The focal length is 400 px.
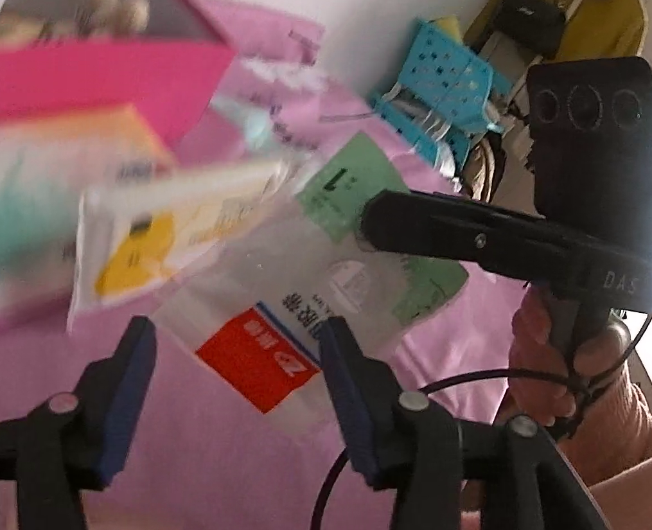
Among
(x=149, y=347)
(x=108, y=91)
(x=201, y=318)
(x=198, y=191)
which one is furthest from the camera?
(x=108, y=91)

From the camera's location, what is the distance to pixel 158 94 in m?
0.211

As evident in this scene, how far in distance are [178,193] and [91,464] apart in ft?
0.381

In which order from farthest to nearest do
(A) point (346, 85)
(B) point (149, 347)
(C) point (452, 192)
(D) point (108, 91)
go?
(A) point (346, 85) → (C) point (452, 192) → (D) point (108, 91) → (B) point (149, 347)

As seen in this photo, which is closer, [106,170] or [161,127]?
[106,170]

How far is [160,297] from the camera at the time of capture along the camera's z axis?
7.68 inches

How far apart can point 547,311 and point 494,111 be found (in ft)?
2.816

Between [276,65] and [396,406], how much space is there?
51.1 cm

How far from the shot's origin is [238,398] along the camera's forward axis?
0.624 feet

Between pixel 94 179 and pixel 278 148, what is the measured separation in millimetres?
218

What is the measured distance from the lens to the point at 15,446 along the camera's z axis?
5.7 centimetres

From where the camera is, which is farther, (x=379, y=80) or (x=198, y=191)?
(x=379, y=80)

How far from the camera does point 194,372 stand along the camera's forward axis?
182 millimetres

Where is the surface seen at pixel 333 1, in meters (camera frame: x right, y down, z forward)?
(0.035, -0.431, 0.554)

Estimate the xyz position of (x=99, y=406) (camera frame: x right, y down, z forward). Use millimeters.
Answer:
(-46, 31, 70)

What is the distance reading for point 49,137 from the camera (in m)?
0.145

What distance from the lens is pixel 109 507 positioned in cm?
12.3

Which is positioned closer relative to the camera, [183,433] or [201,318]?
[201,318]

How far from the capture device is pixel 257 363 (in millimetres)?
142

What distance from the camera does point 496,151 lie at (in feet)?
4.526

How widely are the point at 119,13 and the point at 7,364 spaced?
22.2 cm

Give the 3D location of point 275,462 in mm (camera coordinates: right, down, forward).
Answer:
(-21, 100, 182)

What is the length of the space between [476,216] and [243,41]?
0.484 m
